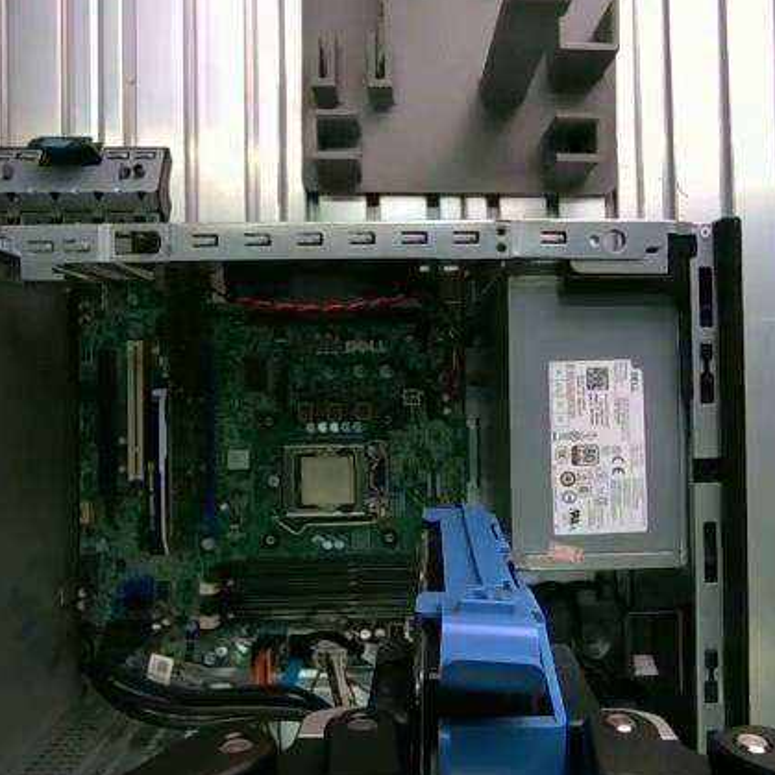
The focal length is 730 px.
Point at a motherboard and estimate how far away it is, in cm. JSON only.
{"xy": [298, 463], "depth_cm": 45.5}
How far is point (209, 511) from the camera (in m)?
0.451
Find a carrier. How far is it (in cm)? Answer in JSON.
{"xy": [483, 659], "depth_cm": 11.7}
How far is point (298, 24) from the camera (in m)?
0.480
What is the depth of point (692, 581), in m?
0.322
